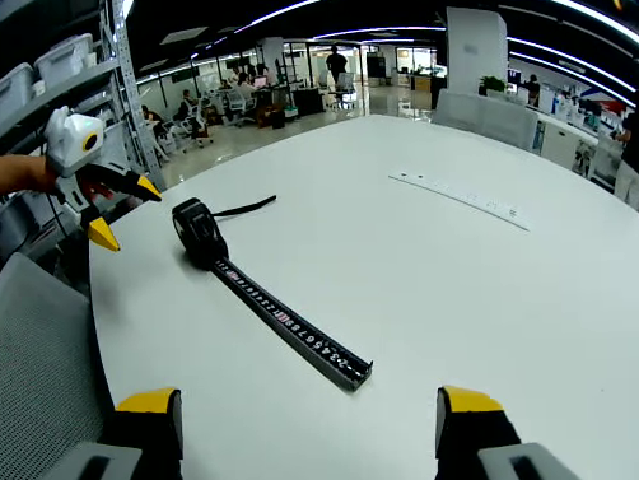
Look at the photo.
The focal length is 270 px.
Q1. Identify whichever of the spot at pixel (x=519, y=169) and the spot at pixel (x=224, y=304) lies farther from the camera. Answer in a sentence.
A1. Comparing the spot at pixel (x=224, y=304) and the spot at pixel (x=519, y=169), the more distant object is the spot at pixel (x=519, y=169).

Q2. What depth would a depth sensor at the camera report for the spot at pixel (x=368, y=49)? Answer in a sentence.
A2. In this image, the depth of the spot at pixel (x=368, y=49) is roughly 523.1 centimetres.

Q3. I want to know how far the spot at pixel (x=224, y=304) is from the spot at pixel (x=368, y=49). Answer in a sentence.
A3. The 3D distance between the spot at pixel (x=224, y=304) and the spot at pixel (x=368, y=49) comes to 695.6 centimetres.

Q4. How far off is the spot at pixel (x=194, y=443) from whoever took this picture? Answer in a sentence.
A4. The spot at pixel (x=194, y=443) appears at a camera distance of 15.8 centimetres.

Q5. What's the straight distance from the spot at pixel (x=460, y=302) over to the spot at pixel (x=194, y=443)? Answer in a sentence.
A5. Between the spot at pixel (x=460, y=302) and the spot at pixel (x=194, y=443), the distance is 29.6 centimetres.

Q6. Give the depth of the spot at pixel (x=204, y=154) relative to the camera. Answer in a sentence.
A6. The spot at pixel (x=204, y=154) has a depth from the camera of 367.0 centimetres.

Q7. What's the range from the camera to the spot at pixel (x=508, y=268)? Answer in a sentence.
A7. Along the camera's viewing axis, the spot at pixel (x=508, y=268) is 29.0 centimetres out.

Q8. How far is the spot at pixel (x=204, y=154) from the spot at pixel (x=508, y=268)? Answer in a sentence.
A8. The vector from the spot at pixel (x=204, y=154) to the spot at pixel (x=508, y=268) has a length of 413.8 centimetres.

